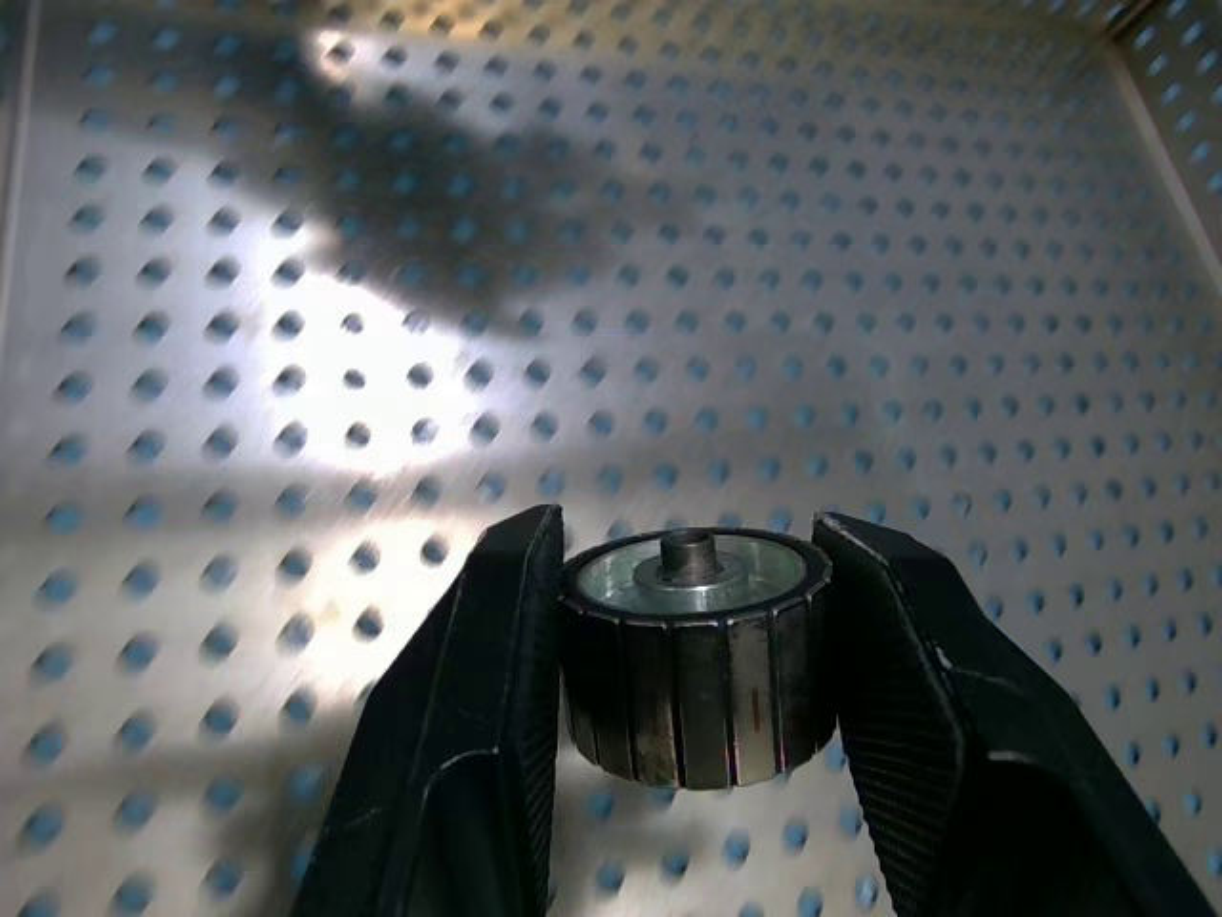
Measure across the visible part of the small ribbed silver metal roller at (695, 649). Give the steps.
Physical size ~ 2.9 cm
Opposite edges: (694, 528), (697, 789)
Size in the image = sqrt((697 - 694)**2 + (789 - 528)**2) = 261 px
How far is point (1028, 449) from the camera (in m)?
0.233
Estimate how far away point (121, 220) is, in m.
0.180
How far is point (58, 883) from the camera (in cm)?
13.5
